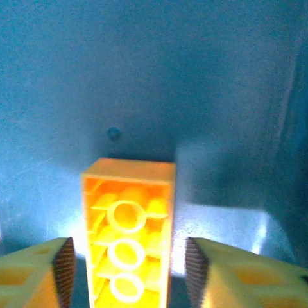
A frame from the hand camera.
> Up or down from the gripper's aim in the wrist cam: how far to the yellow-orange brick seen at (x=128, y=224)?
0.4 in up
